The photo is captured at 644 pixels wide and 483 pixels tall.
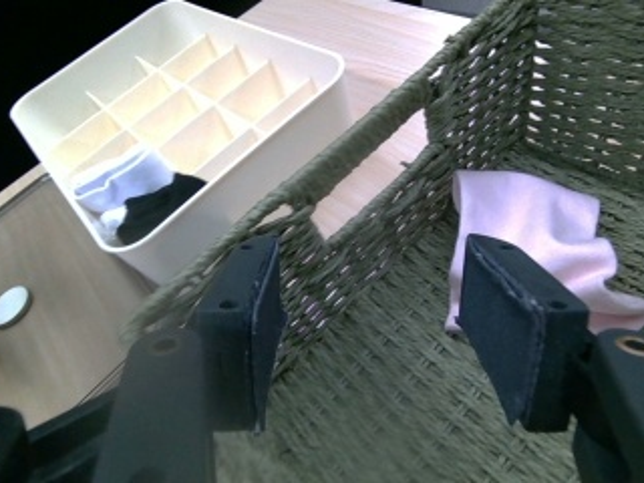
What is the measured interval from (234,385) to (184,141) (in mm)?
325

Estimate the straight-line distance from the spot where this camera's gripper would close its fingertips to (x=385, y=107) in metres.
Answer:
0.10

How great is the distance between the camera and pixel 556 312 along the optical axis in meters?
0.07

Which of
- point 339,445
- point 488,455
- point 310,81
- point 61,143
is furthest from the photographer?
point 61,143

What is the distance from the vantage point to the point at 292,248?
19.7 cm

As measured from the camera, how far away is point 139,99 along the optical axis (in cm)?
42.9

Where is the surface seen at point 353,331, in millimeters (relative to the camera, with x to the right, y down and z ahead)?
(18, 52, 256)

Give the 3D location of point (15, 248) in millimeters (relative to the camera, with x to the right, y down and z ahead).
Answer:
(-289, 7, 416)

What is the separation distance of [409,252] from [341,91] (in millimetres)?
118

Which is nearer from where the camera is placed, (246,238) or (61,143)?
(246,238)

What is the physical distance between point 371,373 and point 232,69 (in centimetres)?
32.3

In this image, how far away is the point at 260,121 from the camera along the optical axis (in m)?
0.34

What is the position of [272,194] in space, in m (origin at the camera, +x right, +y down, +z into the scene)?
(-0.020, -0.019, 0.178)

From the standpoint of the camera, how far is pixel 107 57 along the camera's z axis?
450 millimetres

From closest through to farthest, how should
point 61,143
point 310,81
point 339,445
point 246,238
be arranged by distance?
point 246,238 < point 339,445 < point 310,81 < point 61,143

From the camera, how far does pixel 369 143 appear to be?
193 mm

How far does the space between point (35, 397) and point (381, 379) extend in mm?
245

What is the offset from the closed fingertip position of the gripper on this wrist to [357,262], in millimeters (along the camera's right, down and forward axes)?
(8, 5, 128)

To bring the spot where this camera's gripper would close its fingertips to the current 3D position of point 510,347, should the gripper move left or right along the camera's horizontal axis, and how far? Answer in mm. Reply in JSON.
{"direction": "right", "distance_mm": 22}

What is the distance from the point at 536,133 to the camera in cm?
28.6

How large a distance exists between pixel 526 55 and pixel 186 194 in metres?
0.21

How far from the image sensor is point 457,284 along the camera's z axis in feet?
0.74

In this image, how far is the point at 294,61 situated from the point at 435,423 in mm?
280

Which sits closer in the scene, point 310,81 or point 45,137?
point 310,81

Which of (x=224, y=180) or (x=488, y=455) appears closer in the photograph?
(x=488, y=455)

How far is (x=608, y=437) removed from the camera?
0.06m

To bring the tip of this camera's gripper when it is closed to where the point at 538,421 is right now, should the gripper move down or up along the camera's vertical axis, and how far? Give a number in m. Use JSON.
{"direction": "down", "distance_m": 0.024}
